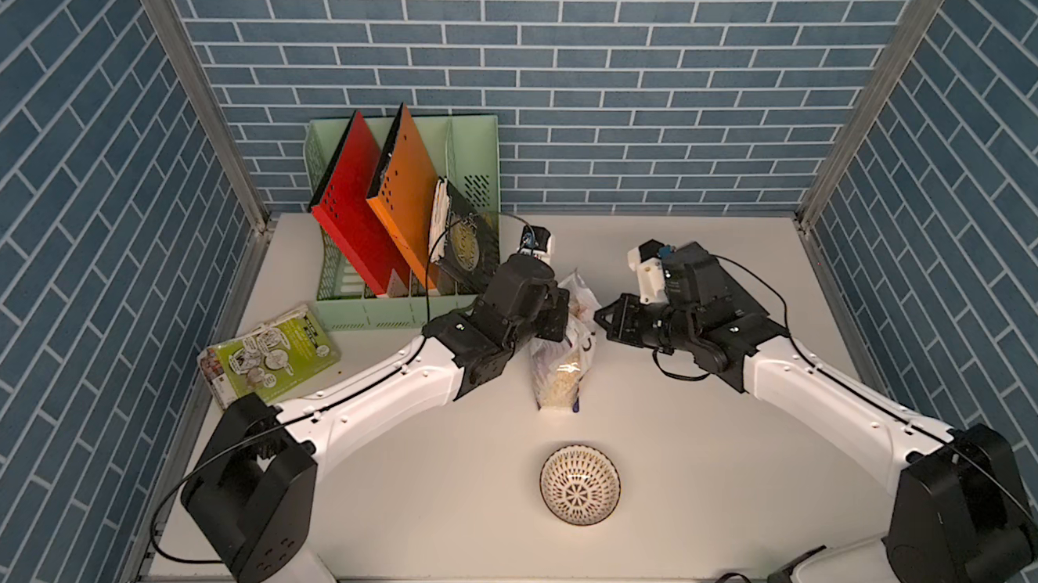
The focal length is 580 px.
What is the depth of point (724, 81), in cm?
102.1
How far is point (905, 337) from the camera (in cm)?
98.1
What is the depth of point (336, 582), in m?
0.65
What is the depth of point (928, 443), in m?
0.47
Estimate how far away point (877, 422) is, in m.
0.49
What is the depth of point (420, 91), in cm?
103.5
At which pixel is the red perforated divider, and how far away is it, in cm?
(339, 199), 86.5 cm
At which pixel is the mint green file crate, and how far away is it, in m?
(462, 150), 1.056 m
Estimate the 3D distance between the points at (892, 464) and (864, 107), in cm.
81.1
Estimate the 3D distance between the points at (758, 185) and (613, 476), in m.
0.72
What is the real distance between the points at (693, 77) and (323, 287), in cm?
75.6
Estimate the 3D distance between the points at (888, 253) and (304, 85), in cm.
108.0
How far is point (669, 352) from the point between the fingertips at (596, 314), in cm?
14.3
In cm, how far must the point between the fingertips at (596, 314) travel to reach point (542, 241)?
19.0
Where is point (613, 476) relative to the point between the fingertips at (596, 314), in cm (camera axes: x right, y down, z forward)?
2.0, 23.2, -2.9
